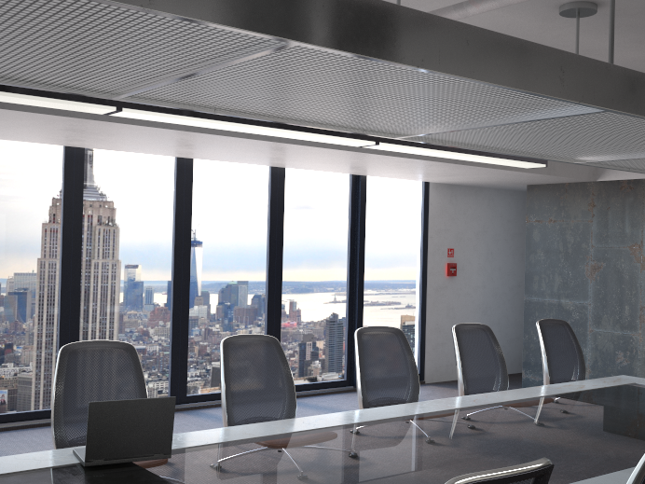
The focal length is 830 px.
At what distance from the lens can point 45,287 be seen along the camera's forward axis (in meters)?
7.62

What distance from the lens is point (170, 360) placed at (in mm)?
8393

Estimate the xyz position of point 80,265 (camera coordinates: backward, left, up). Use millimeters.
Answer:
(-7806, 2272, -219)

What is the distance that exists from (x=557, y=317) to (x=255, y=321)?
144 inches

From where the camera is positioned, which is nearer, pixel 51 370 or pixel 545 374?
pixel 545 374

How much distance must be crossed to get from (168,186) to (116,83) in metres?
5.13

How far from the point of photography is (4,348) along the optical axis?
740cm

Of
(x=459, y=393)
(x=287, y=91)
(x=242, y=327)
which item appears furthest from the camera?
(x=242, y=327)

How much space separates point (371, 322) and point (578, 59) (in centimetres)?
688

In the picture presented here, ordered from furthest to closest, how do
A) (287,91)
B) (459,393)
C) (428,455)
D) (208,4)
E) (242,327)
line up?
(242,327) > (459,393) > (428,455) > (287,91) > (208,4)

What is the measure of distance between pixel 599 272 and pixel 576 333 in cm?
78

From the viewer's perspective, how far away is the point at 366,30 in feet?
8.60

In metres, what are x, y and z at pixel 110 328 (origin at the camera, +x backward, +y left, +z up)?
(-8.01, 2.04, -0.84)

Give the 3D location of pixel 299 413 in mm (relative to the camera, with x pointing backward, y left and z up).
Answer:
(-8389, 231, -1739)

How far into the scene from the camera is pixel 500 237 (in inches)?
445

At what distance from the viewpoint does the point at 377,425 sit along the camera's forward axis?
4395 millimetres

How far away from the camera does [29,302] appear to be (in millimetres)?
7535

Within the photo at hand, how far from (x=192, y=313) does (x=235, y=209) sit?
120 centimetres

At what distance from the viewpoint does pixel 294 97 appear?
11.4 feet

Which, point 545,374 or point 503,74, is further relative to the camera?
point 545,374

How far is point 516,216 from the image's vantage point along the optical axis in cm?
1152

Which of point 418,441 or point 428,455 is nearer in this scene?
point 428,455

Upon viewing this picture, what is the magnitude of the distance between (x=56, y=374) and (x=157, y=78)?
1772 mm
